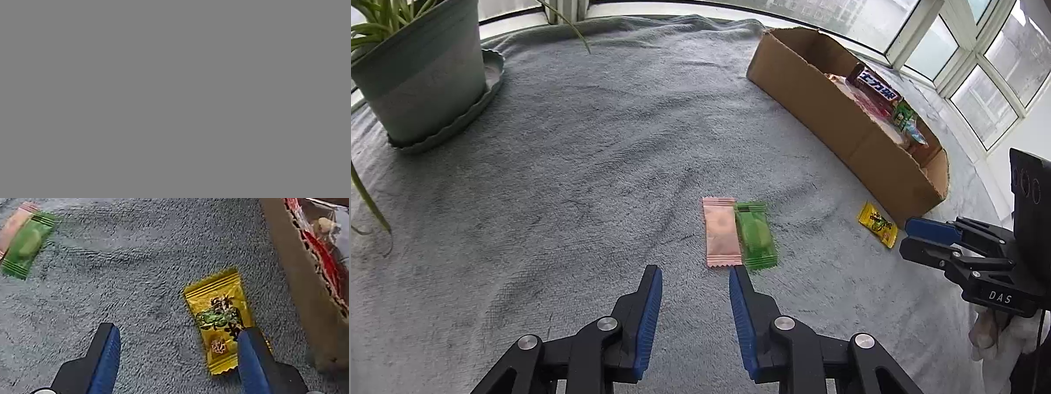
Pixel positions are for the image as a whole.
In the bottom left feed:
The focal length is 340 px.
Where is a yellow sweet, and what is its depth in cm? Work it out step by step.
Location: (219, 319)
Edges: (198, 331), (251, 313)
Apparent size = √((251 − 198)² + (331 − 313)²) = 56 px
Real size ≈ 2.5 cm
Depth = focal length × real size / apparent size = 340 × 2.5 / 56 = 15.2 cm
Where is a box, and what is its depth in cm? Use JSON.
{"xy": [331, 334], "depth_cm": 9.5}
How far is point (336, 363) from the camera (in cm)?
11.5
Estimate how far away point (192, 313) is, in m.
0.160
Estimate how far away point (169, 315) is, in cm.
16.3
